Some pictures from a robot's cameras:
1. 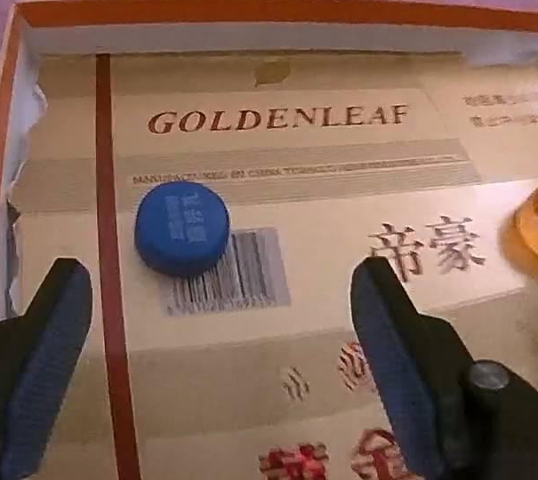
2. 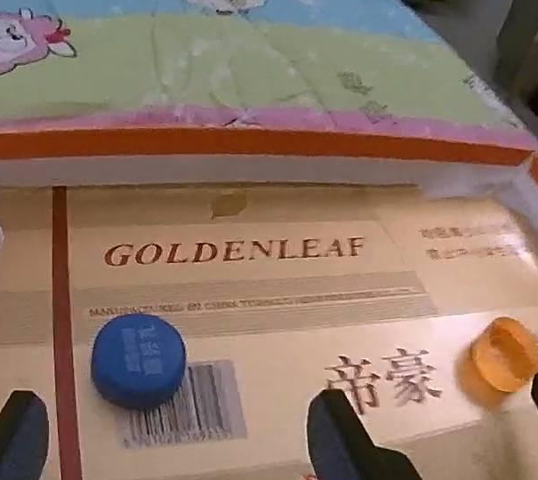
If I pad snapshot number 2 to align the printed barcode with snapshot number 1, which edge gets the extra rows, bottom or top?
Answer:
bottom
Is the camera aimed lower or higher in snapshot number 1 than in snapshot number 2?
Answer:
lower
